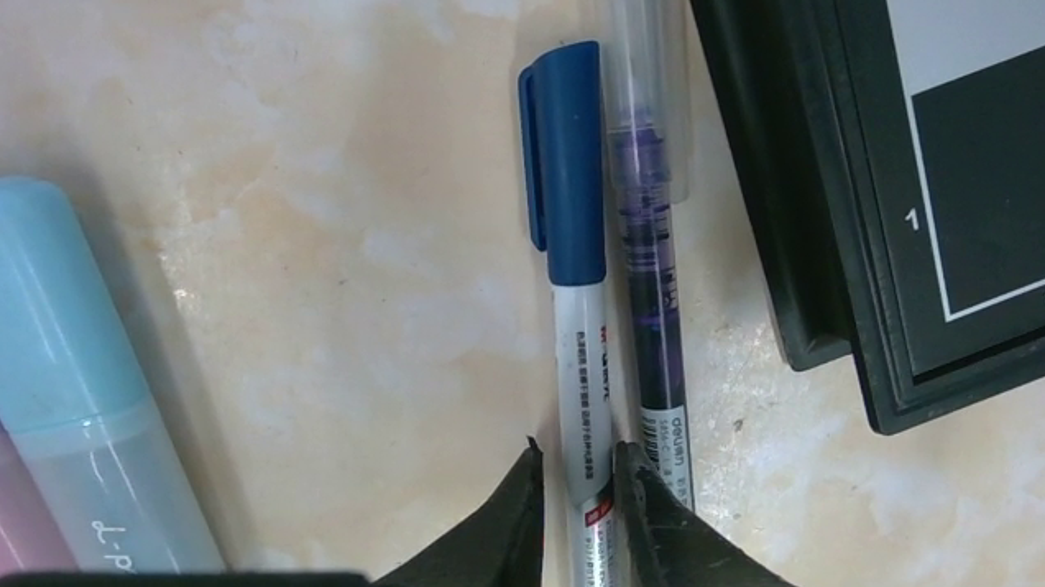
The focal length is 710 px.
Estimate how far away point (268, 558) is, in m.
0.152
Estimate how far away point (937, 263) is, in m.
0.110
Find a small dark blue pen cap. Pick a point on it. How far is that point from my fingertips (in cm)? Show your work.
Where the fingertips would meet: pixel (583, 461), depth ≈ 14.9 cm
Small dark blue pen cap: pixel (559, 81), depth ≈ 12.0 cm
Ahead = object depth - fingertip depth = 12.0 - 14.9 = -2.9 cm
Right of the fingertips ≈ -0.4 cm
Down from the fingertips ≈ -6.8 cm
Straight-line distance = sqrt(ahead^2 + right^2 + down^2) = sqrt((-2.9)^2 + (-0.4)^2 + (-6.8)^2) = 7.4 cm
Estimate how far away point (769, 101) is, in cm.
12.6
